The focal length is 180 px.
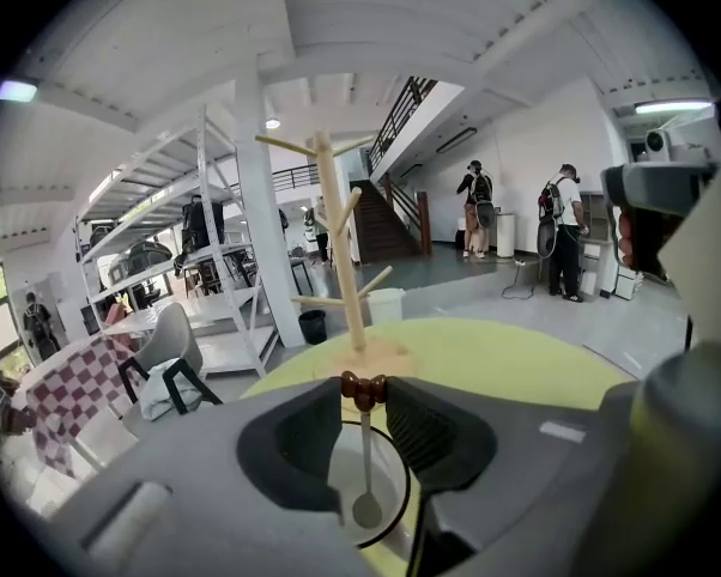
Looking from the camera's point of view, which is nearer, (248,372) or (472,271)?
(248,372)

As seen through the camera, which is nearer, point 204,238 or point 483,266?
point 204,238

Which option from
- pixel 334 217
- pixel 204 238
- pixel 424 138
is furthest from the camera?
pixel 424 138

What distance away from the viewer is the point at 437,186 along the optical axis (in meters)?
4.517

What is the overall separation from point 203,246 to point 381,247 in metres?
3.449

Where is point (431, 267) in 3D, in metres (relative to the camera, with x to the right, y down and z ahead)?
(1.071, -0.318, 2.603)

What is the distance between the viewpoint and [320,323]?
5.428 ft

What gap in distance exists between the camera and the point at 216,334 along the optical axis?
1.717m

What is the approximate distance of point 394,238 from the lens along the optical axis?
164.72 inches

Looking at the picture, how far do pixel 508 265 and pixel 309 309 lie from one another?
2724mm

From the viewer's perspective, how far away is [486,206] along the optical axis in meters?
2.357

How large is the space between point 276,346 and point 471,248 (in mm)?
3446

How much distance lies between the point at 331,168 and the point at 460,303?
2269mm

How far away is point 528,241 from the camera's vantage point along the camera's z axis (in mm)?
2430

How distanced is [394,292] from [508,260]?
223.9 centimetres

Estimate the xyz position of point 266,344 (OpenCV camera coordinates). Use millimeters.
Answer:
(-861, 508, 1513)

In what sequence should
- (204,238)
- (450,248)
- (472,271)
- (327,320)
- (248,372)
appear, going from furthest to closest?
(450,248) > (472,271) > (327,320) > (248,372) > (204,238)

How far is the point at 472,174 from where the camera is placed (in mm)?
2506

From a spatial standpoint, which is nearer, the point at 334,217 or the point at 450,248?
the point at 334,217

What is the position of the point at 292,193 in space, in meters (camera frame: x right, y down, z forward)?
(-2.724, -3.834, 6.572)

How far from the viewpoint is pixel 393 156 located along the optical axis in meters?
4.107

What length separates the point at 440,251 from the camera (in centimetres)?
368.9

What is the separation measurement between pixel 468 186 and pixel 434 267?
164.9 centimetres
